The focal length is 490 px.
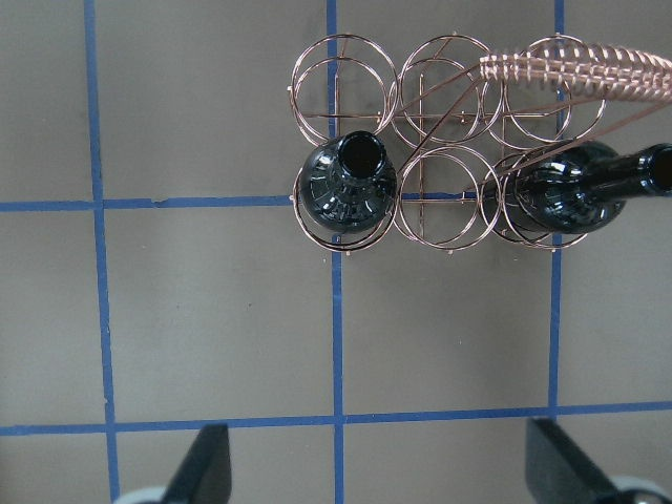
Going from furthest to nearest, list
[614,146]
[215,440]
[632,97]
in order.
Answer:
[614,146]
[632,97]
[215,440]

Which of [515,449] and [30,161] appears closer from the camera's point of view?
[30,161]

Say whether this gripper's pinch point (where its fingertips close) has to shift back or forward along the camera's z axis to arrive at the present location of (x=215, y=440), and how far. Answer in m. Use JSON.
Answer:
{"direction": "back", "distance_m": 0.028}

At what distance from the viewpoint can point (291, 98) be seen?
1.544 ft

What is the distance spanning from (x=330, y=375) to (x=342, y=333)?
49 mm

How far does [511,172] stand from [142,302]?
387mm

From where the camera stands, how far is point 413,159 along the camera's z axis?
50.5cm

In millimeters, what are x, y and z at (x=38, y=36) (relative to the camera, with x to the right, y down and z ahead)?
(-305, -213, 483)

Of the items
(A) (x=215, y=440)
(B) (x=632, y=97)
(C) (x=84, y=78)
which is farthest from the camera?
(C) (x=84, y=78)

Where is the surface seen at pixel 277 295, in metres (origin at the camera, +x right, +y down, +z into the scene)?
(-0.069, 0.050, 0.518)

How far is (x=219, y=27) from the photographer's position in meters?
0.491

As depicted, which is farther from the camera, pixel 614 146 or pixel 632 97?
pixel 614 146

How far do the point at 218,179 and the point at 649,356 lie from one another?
513 mm

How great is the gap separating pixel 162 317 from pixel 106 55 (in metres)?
0.274

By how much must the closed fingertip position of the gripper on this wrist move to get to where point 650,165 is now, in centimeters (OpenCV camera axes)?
(15.9, -10.6, 10.7)

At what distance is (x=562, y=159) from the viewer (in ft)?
1.164

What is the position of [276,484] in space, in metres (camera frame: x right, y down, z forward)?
(-0.073, 0.261, 0.537)

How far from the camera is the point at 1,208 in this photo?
0.497 m

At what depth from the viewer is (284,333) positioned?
52.2 centimetres

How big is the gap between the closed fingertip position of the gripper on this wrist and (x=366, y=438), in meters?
0.406

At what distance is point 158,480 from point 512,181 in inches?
18.90

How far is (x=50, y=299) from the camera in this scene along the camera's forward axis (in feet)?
1.664

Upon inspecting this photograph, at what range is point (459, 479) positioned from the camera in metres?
0.546

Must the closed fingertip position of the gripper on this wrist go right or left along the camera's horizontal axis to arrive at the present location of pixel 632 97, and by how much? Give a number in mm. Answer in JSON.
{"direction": "right", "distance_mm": 108}

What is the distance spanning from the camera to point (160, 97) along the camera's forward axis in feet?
1.621

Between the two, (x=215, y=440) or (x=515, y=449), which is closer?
(x=215, y=440)

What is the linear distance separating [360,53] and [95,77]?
0.271 meters
